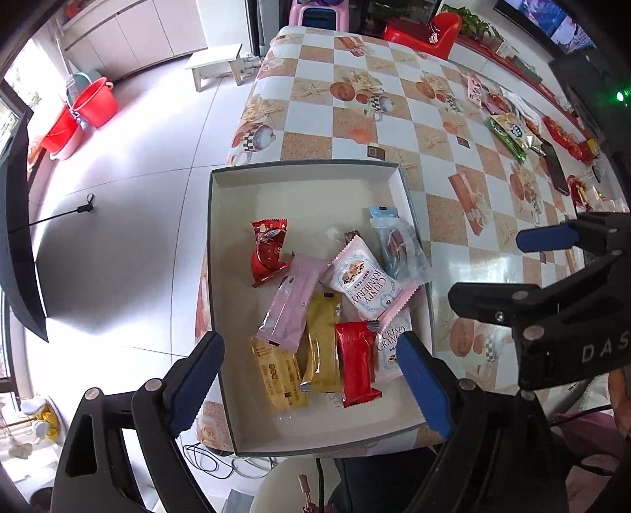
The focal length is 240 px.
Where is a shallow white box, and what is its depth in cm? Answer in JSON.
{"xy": [303, 185], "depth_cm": 25.6}
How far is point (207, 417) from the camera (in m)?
0.21
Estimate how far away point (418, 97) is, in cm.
30.8
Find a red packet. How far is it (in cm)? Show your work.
Position in the image: (269, 250)
Opposite edges: (269, 218), (269, 279)
Size in pixels = 279 - 218 = 61 px
True size ~ 5.4 cm
Depth = focal length * true size / size in pixels = 240 * 5.4 / 61 = 21.2 cm
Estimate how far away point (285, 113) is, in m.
0.28
